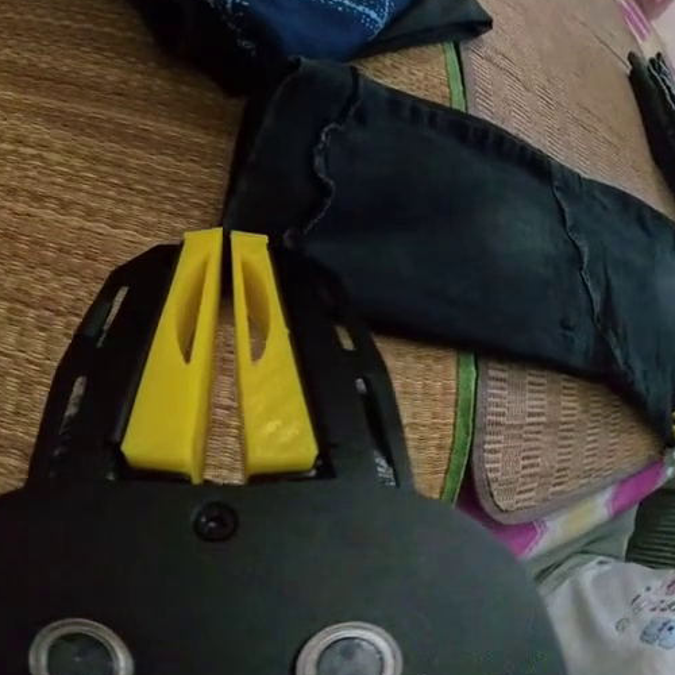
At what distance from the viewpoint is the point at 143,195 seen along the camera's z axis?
169 millimetres

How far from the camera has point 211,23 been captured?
141 mm

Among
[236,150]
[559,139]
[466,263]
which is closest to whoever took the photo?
[236,150]

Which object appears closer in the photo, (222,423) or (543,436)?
(222,423)

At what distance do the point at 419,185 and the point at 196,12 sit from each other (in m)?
0.171

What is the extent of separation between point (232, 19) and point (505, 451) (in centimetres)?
35.4

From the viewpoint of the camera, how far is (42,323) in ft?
0.483

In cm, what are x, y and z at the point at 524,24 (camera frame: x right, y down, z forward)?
(31.0, -40.9, 40.5)

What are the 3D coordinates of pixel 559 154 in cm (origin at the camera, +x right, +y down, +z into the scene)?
(26.5, -18.1, 37.1)

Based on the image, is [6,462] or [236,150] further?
[236,150]

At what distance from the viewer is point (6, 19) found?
0.117 m

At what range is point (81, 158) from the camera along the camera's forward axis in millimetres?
152

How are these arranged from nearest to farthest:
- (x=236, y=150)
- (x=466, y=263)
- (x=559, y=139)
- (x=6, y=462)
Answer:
(x=6, y=462) → (x=236, y=150) → (x=466, y=263) → (x=559, y=139)

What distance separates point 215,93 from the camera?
18.6 cm

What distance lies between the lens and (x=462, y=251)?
0.841ft

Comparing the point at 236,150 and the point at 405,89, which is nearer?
the point at 236,150

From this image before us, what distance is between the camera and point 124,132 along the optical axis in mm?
162

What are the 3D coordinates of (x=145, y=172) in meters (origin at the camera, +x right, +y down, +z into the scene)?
(-0.100, -0.085, 0.168)

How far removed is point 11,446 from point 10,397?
0.083 ft

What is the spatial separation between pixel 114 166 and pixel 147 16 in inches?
4.37

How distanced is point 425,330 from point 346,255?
7.0 cm

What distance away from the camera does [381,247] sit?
224 mm

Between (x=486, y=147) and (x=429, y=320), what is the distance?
5.97 inches
